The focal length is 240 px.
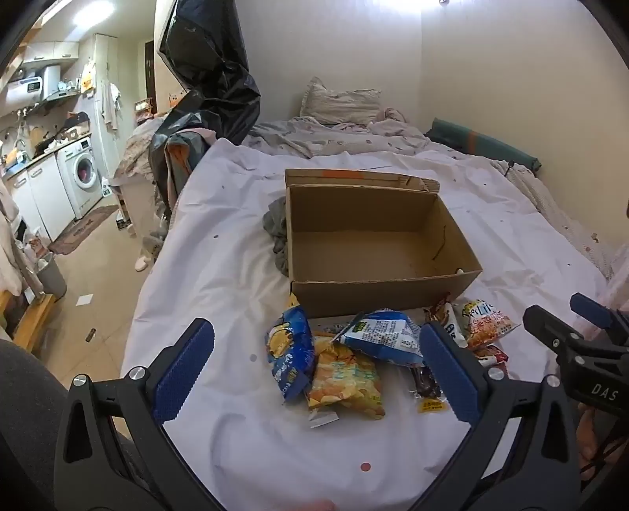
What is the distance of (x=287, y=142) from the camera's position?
1.022 m

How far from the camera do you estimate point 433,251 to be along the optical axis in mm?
434

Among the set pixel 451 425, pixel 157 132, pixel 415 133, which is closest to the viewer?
pixel 451 425

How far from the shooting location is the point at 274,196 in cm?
62.4

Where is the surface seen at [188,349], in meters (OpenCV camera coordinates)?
(-0.050, 0.038, 0.080)

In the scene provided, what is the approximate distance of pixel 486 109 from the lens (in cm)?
104.3

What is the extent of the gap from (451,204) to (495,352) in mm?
481

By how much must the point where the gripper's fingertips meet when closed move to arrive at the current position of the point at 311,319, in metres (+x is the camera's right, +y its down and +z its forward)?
(-0.005, 0.060, 0.201)

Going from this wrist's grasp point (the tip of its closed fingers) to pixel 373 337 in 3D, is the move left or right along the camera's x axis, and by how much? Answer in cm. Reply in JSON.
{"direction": "right", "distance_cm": 6.0}

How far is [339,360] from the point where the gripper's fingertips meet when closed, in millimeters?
138

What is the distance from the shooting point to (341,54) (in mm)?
1333

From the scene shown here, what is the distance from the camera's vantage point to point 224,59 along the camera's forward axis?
783mm

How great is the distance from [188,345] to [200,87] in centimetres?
111.0

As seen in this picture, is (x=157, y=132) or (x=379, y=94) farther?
(x=379, y=94)

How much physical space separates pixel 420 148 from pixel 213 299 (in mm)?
1179

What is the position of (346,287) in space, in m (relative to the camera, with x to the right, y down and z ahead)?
(0.035, 0.040, 0.274)

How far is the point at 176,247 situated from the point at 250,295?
177mm

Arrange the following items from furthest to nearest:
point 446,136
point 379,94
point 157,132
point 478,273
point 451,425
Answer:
point 379,94 → point 446,136 → point 157,132 → point 478,273 → point 451,425

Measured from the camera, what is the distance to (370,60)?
1385 mm

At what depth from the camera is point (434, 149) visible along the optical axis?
107.1 centimetres

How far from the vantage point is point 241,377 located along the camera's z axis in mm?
252

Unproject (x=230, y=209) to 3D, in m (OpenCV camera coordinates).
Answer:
(-0.201, -0.101, 0.540)

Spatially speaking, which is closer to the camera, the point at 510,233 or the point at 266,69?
the point at 510,233

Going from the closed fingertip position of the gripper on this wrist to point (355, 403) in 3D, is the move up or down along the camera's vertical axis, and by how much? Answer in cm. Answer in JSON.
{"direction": "down", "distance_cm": 11.7}

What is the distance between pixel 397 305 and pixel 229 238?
336mm

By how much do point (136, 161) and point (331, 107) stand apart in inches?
50.55

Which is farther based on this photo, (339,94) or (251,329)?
(339,94)
